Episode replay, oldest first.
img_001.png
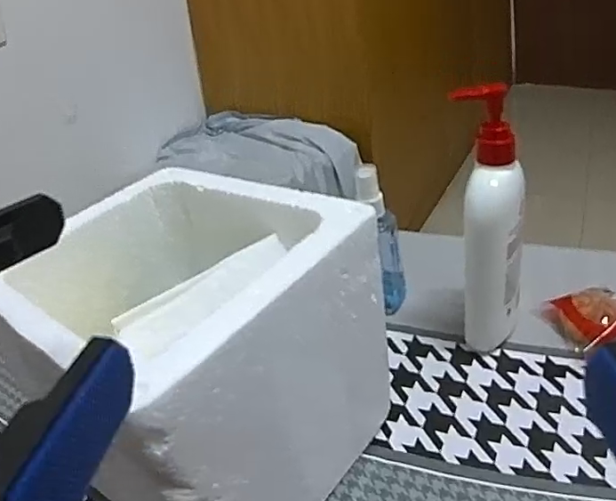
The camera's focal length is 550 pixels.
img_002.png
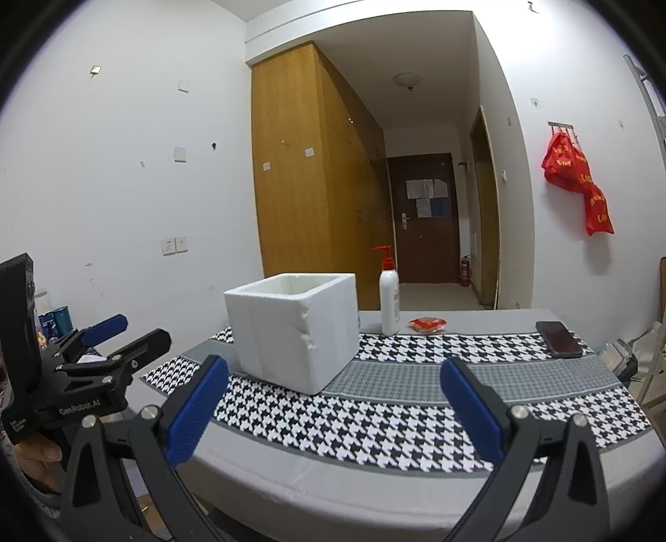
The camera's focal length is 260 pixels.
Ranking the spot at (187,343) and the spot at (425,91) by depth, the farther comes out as the spot at (425,91).
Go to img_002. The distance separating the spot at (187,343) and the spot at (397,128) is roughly 406cm.
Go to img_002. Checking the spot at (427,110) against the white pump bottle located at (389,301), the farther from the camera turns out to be the spot at (427,110).
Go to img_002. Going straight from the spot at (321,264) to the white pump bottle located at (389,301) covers 121cm.
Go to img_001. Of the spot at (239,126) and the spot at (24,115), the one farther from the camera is the spot at (239,126).
